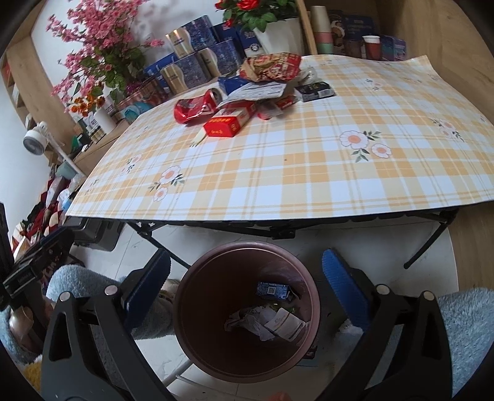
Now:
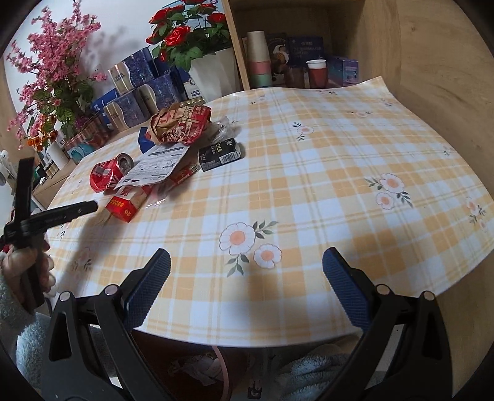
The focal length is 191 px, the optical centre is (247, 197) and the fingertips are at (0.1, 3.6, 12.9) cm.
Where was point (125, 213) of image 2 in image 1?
[231, 127]
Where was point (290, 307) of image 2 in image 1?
[409, 183]
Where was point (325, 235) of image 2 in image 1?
[414, 143]
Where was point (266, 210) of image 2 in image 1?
[369, 125]
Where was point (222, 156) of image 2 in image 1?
[320, 91]
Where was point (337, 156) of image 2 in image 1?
[406, 102]
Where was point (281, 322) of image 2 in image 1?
[407, 193]
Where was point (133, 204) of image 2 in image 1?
[239, 121]
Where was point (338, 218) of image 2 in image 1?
[419, 136]
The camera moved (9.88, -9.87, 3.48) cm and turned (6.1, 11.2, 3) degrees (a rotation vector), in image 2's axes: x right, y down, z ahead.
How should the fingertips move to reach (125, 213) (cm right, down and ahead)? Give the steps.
In image 1: (231, 127)
Lens distortion: too large to triangulate
Depth by eye: about 24.2 cm
Right of the camera: about -18.2 cm
Down from the camera: about 2.3 cm
Offset = (right, down, depth) - fingertips = (-18.2, 2.3, 24.2) - (0.1, 3.6, 12.9) = (-18.3, -1.3, 11.3) cm
Would closing now pinch that exact spot? no
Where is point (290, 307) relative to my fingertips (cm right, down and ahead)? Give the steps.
In image 1: (409, 183)
Lens distortion: too large to triangulate
Depth by eye: about 13.8 cm
Right of the camera: about 3.6 cm
Down from the camera: about 9.3 cm
Offset = (right, down, depth) - fingertips = (3.6, 9.3, 13.8) - (0.1, 3.6, 12.9) = (3.5, 5.7, 0.9) cm
Would closing now pinch that exact spot? no
